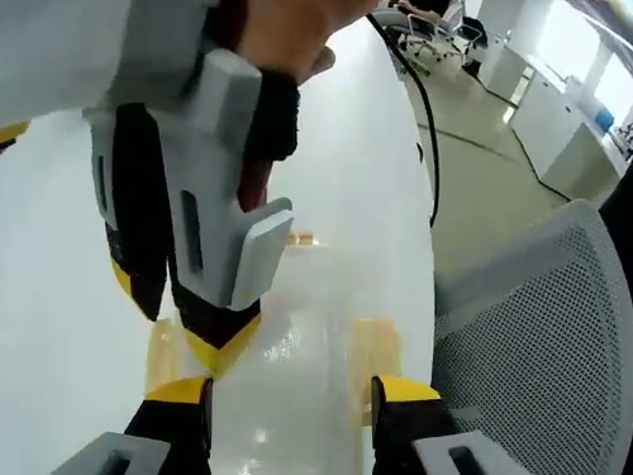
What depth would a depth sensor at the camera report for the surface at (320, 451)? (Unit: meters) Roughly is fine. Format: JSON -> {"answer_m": 0.16}
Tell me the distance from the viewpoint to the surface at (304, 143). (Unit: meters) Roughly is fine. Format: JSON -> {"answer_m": 0.33}
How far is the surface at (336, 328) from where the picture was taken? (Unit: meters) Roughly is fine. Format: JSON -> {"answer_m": 0.22}
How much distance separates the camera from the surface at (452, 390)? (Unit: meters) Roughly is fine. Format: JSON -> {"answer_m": 0.21}
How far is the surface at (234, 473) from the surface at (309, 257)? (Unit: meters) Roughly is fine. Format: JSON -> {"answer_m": 0.20}
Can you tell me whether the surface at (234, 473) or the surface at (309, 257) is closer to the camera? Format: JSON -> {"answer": "surface at (234, 473)"}
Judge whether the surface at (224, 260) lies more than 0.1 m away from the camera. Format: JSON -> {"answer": false}
